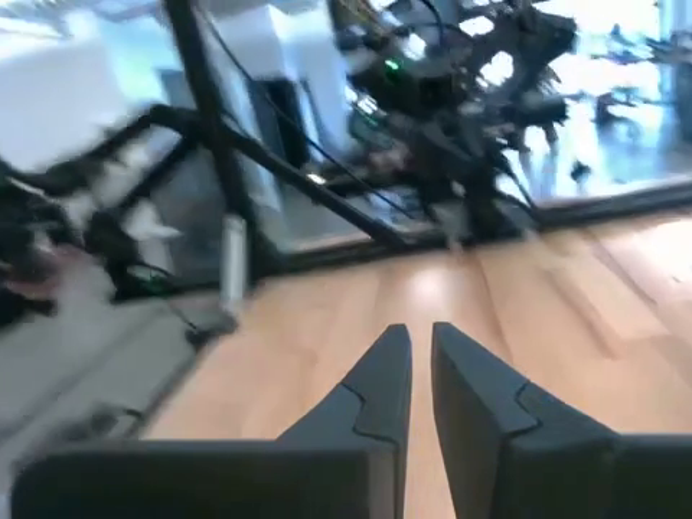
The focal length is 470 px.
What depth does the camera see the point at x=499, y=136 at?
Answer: 0.552 m.
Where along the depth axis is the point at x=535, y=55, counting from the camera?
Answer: 0.644 m.
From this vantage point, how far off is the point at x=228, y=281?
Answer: 0.687 m.
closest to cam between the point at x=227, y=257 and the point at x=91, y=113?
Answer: The point at x=227, y=257.
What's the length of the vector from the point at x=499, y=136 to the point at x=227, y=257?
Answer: 0.420 m.
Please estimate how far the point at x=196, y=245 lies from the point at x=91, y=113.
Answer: 3.525 m.
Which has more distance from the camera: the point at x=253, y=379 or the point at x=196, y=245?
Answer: The point at x=196, y=245.
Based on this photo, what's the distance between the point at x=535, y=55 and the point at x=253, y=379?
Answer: 0.572 m.
